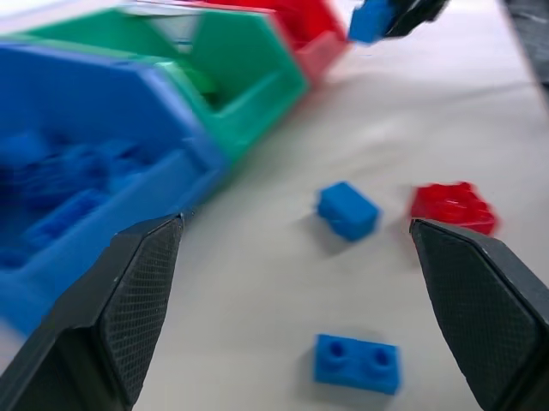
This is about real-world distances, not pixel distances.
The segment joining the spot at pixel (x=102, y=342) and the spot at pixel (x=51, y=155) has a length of 21.8 centimeters.
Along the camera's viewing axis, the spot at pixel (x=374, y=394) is 12.7 centimeters out.
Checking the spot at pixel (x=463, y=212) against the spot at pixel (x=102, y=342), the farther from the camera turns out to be the spot at pixel (x=463, y=212).
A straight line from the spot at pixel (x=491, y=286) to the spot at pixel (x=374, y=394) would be 8.2 centimeters long.
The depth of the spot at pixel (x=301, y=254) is 18.0 centimeters.
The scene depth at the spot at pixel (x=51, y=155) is 22.8 centimeters.
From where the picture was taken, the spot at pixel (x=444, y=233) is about 8.6 centimeters away.
